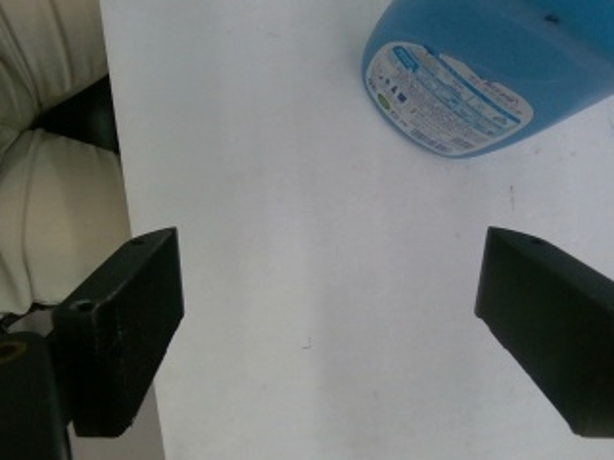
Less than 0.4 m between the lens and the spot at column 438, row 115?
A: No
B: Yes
B
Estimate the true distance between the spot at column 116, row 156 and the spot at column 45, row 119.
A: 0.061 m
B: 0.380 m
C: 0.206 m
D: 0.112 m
D
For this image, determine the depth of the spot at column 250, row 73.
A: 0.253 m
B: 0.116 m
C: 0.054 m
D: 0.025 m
A
